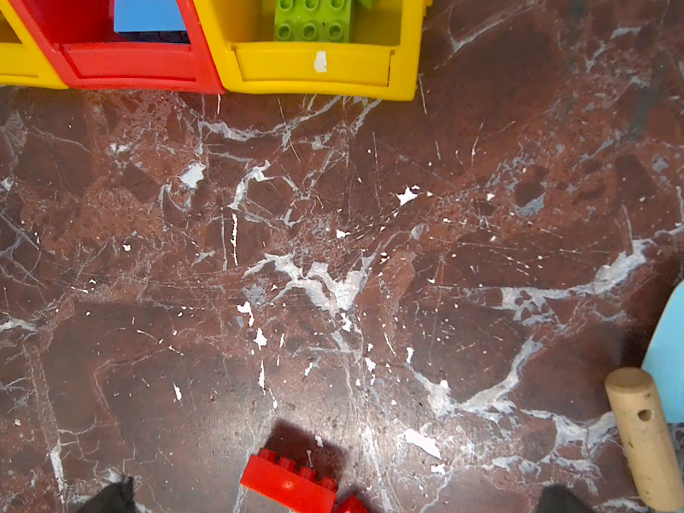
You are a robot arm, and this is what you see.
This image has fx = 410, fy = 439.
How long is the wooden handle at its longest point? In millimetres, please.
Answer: 83 mm
